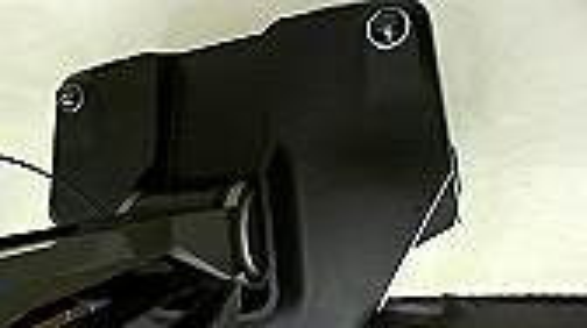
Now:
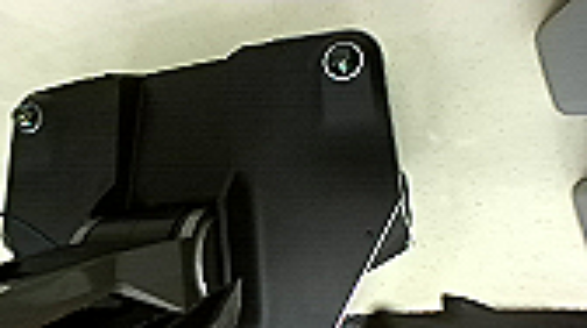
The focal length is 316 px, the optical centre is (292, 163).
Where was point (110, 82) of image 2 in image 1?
[147, 60]
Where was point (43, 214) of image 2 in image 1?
[88, 190]
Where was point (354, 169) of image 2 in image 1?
[400, 140]
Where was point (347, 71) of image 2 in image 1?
[392, 38]
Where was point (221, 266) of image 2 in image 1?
[264, 235]
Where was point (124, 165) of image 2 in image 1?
[163, 142]
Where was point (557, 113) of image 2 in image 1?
out of view
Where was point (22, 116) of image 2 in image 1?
[64, 96]
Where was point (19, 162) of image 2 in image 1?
[63, 140]
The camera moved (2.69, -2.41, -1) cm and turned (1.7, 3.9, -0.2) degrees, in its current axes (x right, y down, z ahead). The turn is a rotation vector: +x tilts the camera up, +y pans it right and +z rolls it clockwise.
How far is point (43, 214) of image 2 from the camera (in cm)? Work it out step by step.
In image 1: (88, 190)
Lens distortion: small
Corrected for the turn = (88, 190) rotated by (-1.7, -3.9, 0.2) degrees = (55, 200)
Disparity in y = 200 − 214 = -14 px
Pixels from centre = 200 − 163 = 37 px
Depth = (focal length × move down − pixels from centre × move ahead) / disparity = (316 × (-2.41) − 37 × (-1)) / (-14) = (-761.56 − (-37)) / (-14) = -724.56 / (-14) = 51.8 cm
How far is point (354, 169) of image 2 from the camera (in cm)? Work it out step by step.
In image 1: (400, 140)
Lens distortion: small
Corrected for the turn = (400, 140) rotated by (-1.7, -3.9, 0.2) degrees = (376, 150)
Disparity in x = 376 − 354 = 22 px
Pixels from centre = 376 − 292 = 84 px
Depth = (focal length × move right − pixels from centre × move ahead) / disparity = (316 × 2.69 − 84 × (-1)) / 22 = (850.04 − (-84)) / 22 = 934.04 / 22 = 42.5 cm
